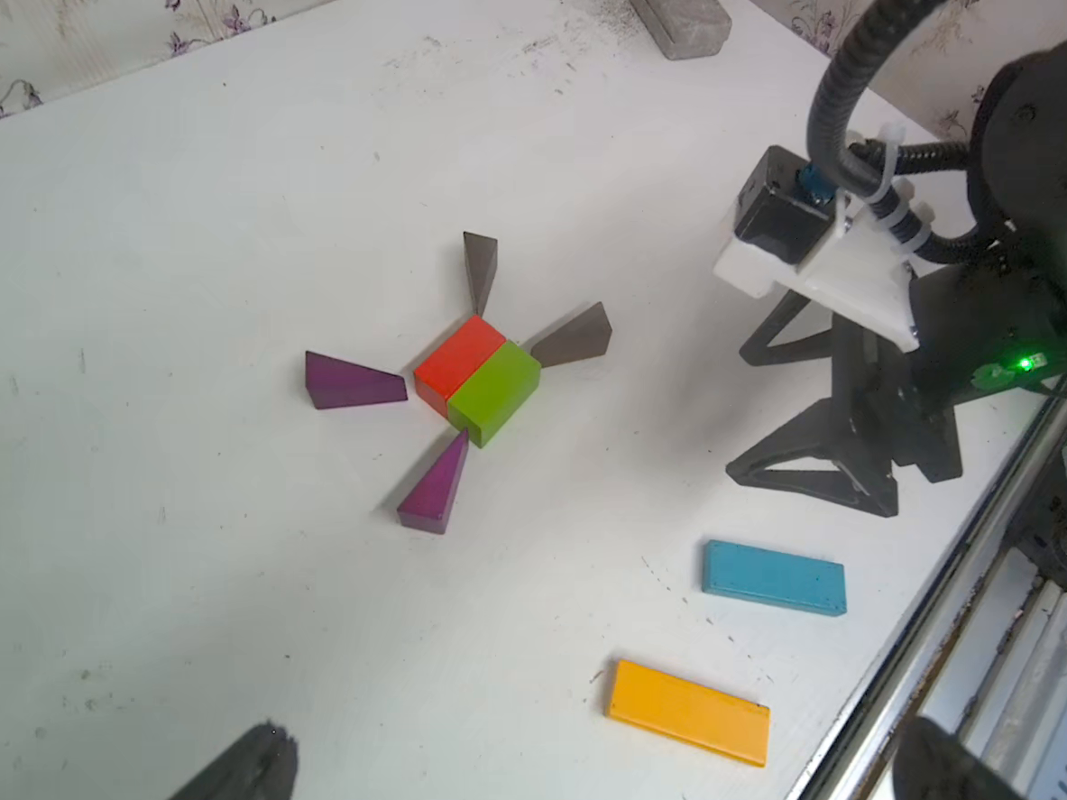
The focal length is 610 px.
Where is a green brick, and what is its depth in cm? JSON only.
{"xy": [498, 388], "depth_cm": 39.4}
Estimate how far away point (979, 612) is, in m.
0.409
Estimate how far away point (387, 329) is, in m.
0.432
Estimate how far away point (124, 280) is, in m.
0.416
